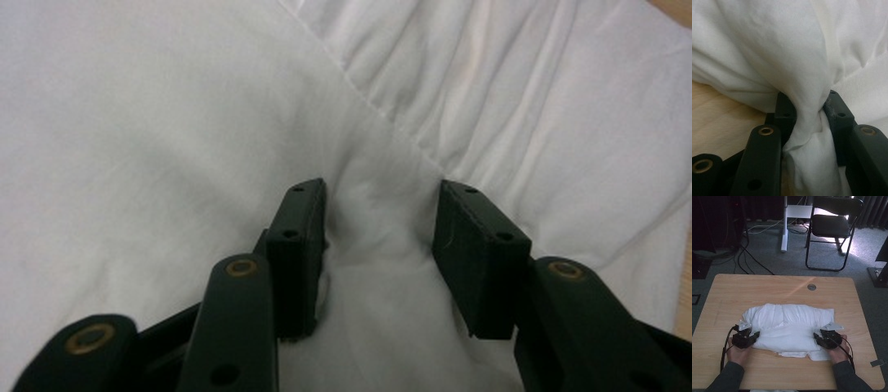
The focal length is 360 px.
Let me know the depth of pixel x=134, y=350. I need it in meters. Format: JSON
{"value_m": 0.059}
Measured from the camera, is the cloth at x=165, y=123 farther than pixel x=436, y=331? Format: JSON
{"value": true}
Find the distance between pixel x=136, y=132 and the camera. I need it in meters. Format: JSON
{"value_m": 0.147}
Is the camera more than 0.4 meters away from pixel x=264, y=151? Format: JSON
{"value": false}
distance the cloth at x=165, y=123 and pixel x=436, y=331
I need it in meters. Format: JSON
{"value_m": 0.134}
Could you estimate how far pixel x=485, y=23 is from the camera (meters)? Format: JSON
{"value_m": 0.171}
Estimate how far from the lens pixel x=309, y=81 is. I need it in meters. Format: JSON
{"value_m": 0.164}
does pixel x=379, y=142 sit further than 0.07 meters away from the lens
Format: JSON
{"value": true}
